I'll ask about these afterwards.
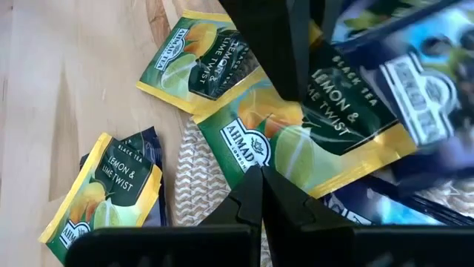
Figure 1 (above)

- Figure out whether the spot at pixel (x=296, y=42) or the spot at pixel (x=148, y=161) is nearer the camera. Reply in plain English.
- The spot at pixel (x=296, y=42) is the nearer one.
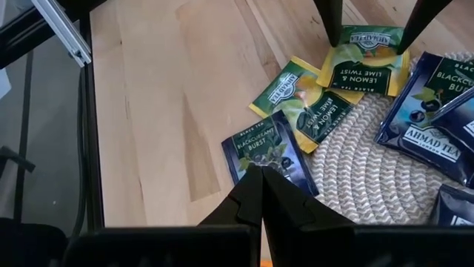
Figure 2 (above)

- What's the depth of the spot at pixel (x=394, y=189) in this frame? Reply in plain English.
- 16.7 centimeters, roughly.
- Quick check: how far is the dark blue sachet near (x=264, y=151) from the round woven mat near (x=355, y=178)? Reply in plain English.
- Roughly 7.4 centimeters in a straight line.
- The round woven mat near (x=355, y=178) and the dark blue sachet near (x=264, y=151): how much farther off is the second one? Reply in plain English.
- Roughly 3.0 centimeters farther from the camera.
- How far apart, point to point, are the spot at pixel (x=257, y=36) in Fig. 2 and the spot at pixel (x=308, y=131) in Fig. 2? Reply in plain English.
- Around 12.4 centimeters, point to point.
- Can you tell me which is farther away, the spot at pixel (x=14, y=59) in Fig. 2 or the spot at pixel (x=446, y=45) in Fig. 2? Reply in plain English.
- The spot at pixel (x=14, y=59) in Fig. 2 is more distant.
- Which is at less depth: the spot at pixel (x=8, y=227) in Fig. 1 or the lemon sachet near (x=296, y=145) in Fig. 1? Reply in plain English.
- The lemon sachet near (x=296, y=145) in Fig. 1 sits closer.
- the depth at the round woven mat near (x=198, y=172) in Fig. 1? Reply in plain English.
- 11.5 centimeters, roughly.
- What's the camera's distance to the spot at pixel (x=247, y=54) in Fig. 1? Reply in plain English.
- Looks like 12.1 centimeters.
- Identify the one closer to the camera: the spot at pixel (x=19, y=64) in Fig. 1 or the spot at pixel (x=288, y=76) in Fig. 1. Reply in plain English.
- That's the spot at pixel (x=288, y=76) in Fig. 1.
